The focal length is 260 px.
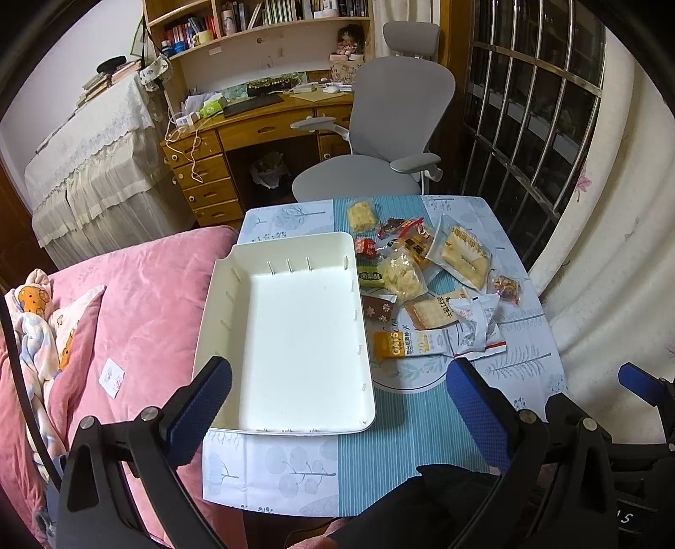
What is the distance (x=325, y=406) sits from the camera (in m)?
0.35

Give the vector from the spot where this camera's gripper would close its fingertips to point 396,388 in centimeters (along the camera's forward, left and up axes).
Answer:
(23.1, -9.2, -11.7)

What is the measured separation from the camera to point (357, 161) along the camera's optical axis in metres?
1.07

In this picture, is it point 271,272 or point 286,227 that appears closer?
point 271,272

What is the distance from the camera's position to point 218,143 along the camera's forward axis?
1058mm

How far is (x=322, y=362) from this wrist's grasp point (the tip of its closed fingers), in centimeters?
27.5

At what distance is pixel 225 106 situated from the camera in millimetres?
1068

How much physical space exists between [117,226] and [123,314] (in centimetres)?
100.5

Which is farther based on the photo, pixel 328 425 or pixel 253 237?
pixel 253 237

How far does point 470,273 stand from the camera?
1.401ft

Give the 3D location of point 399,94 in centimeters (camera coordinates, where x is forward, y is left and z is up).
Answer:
(77.6, -24.6, 73.8)

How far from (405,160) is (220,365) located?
0.76 m

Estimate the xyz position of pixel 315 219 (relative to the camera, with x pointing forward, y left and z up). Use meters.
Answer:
(0.589, 0.046, 0.157)

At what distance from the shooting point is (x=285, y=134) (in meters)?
1.09

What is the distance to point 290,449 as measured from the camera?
31.8 cm

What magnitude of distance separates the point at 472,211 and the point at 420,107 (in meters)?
0.49

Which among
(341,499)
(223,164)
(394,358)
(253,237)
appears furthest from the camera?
(223,164)

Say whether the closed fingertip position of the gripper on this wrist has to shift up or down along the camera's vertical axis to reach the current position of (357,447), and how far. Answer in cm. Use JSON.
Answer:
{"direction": "down", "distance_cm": 19.2}

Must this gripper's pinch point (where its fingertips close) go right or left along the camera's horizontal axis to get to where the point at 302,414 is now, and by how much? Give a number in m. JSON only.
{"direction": "left", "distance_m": 0.049}

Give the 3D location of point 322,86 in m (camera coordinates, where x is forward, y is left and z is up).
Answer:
(1.147, 0.075, 1.134)

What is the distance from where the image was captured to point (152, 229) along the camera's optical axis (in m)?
1.26

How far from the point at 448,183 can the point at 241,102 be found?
3.881 feet

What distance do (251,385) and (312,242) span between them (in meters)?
0.26

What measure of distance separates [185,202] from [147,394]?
1.31 m

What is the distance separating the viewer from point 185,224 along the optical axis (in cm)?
141.3

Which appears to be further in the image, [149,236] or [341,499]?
[149,236]

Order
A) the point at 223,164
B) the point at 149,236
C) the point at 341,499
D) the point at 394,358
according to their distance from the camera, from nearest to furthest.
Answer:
the point at 341,499 < the point at 394,358 < the point at 223,164 < the point at 149,236
